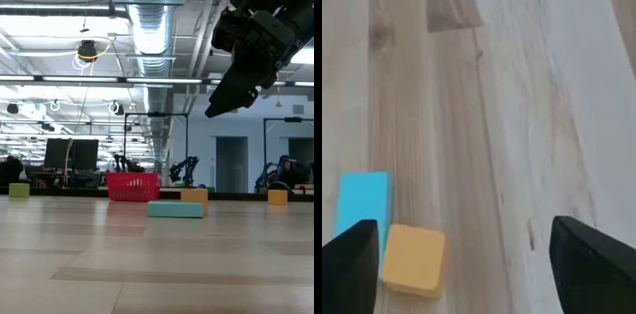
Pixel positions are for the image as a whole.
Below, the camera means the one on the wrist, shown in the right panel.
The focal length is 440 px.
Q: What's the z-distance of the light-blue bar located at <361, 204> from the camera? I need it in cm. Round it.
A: ~24 cm
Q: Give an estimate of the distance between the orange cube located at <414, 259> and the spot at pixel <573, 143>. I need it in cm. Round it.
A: ~12 cm
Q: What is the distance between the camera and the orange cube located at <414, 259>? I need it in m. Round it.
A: ~0.21 m
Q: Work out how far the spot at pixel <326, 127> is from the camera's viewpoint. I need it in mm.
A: ~279 mm
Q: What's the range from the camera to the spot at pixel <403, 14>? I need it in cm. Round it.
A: ~32 cm
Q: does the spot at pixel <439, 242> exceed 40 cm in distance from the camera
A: Nope
